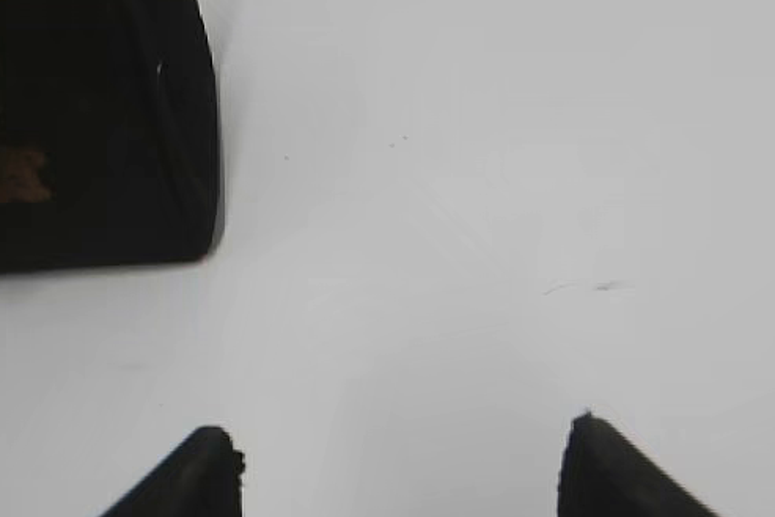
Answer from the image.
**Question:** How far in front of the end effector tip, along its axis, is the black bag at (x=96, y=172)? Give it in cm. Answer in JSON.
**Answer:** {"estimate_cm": 24.6}

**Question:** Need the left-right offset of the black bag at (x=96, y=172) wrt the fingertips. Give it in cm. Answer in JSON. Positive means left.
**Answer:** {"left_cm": 13.2}

